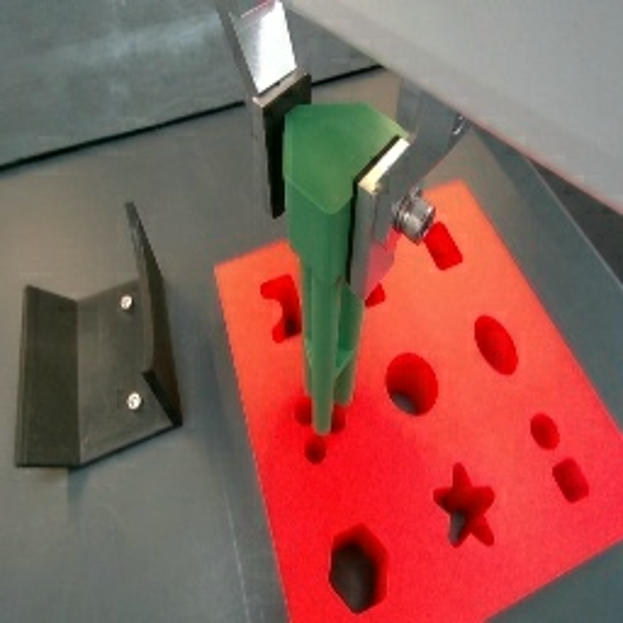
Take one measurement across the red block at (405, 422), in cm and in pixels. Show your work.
Actual span: about 22.7 cm
Edges: (259, 473), (576, 363)
Apparent span = sqrt((576 - 259)^2 + (473 - 363)^2) = 336 px
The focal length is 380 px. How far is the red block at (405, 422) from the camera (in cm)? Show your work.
Depth = focal length * actual span / apparent span = 380 * 22.7 / 336 = 25.7 cm
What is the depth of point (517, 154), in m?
0.434
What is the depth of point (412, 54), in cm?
7.4
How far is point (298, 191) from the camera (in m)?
0.120
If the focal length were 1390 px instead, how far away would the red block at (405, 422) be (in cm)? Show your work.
Depth = focal length * actual span / apparent span = 1390 * 22.7 / 336 = 93.9 cm
